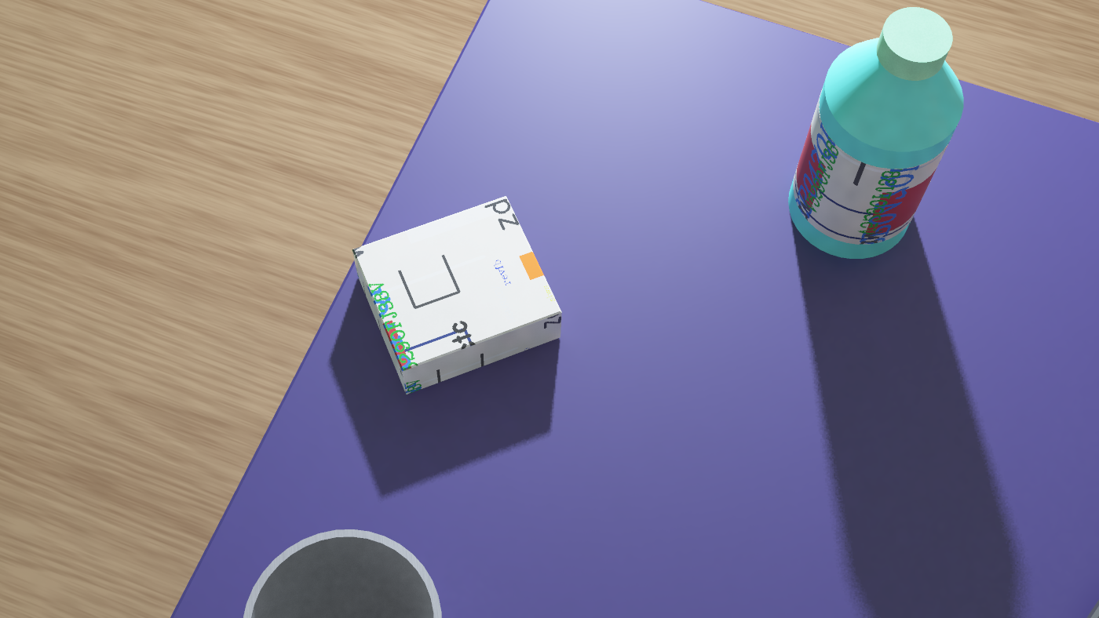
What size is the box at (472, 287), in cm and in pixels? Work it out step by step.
True span: about 8.3 cm
Edges: (377, 322), (538, 263)
Span in pixels = sqrt((538 - 377)^2 + (322 - 263)^2) = 171 px
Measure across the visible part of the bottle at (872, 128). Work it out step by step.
True span: about 6.2 cm
Edges: (818, 102), (940, 160)
Span in pixels = sqrt((940 - 818)^2 + (160 - 102)^2) = 135 px
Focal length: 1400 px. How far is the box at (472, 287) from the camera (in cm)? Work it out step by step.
Distance from the camera = focal length * true span / span in pixels = 1400 * 8.3 / 171 = 68.0 cm
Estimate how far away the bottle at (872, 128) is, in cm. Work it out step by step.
Distance from the camera = focal length * true span / span in pixels = 1400 * 6.2 / 135 = 64.3 cm
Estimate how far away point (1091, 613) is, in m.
0.626
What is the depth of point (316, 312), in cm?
138.5
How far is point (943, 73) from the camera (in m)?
0.621
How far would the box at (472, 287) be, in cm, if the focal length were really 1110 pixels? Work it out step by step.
Distance from the camera = focal length * true span / span in pixels = 1110 * 8.3 / 171 = 53.9 cm
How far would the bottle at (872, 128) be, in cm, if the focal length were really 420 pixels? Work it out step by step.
Distance from the camera = focal length * true span / span in pixels = 420 * 6.2 / 135 = 19.3 cm
